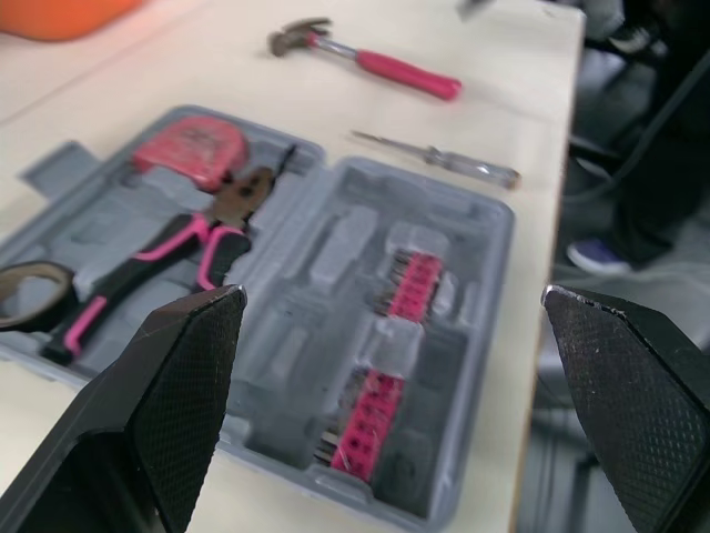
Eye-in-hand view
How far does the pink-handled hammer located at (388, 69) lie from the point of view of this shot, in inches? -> ~15.6 inches.
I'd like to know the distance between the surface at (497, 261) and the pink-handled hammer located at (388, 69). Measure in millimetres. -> ~232 millimetres.
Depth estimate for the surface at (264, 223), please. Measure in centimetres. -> ~25.5 centimetres.
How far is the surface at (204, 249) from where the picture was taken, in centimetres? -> ~24.5 centimetres.
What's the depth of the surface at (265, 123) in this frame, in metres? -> ~0.338 metres.
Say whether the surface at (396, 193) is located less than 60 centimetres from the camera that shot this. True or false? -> True.
